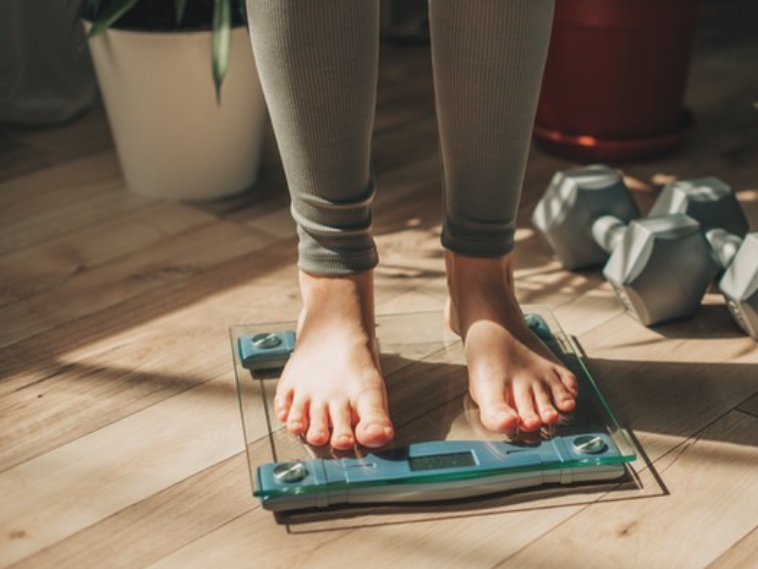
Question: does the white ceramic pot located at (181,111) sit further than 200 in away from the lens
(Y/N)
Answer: N

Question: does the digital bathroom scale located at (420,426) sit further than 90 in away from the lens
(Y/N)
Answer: N

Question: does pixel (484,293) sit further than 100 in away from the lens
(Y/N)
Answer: N

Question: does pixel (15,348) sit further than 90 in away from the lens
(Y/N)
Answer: N

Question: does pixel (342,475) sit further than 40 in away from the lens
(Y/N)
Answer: Y

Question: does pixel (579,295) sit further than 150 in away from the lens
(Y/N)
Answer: N

